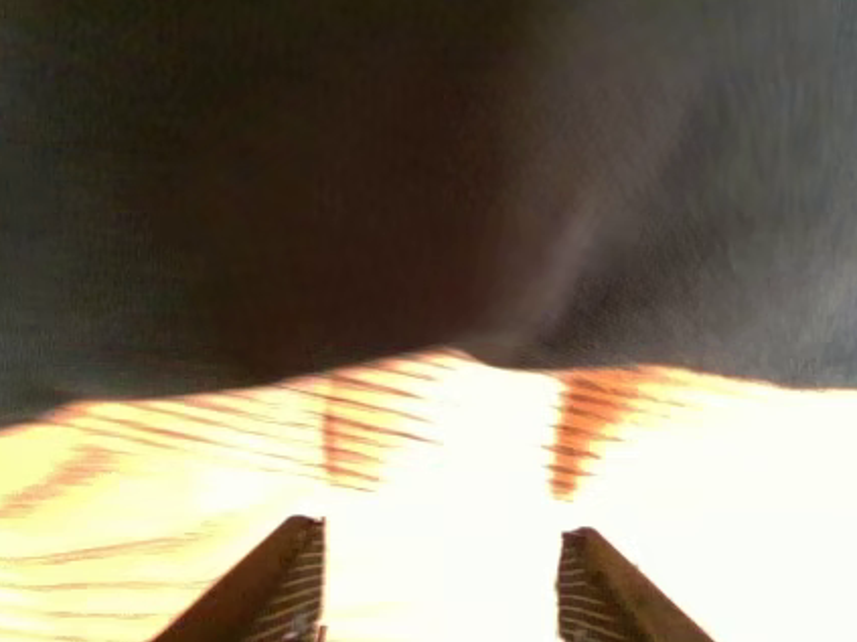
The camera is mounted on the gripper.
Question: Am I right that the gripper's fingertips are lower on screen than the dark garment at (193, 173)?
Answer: yes

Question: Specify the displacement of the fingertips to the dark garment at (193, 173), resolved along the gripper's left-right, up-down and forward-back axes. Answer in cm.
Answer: left by 3.1cm, up by 5.2cm, forward by 1.3cm

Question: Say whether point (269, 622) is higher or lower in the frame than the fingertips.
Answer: lower

